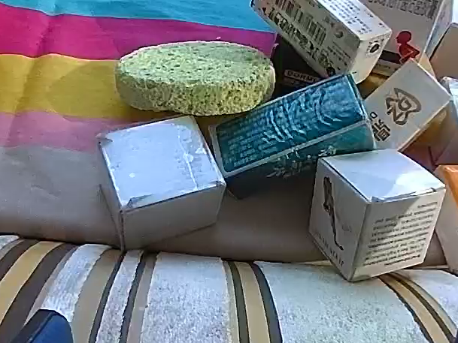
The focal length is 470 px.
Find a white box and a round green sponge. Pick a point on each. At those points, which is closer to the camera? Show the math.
White box: pixel (376, 205), depth ≈ 17.6 cm
Round green sponge: pixel (184, 76), depth ≈ 20.6 cm
Depths: 17.6 < 20.6
Closer to the camera: white box
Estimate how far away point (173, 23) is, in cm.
28.2
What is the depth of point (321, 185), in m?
0.198
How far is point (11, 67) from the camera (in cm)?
23.4
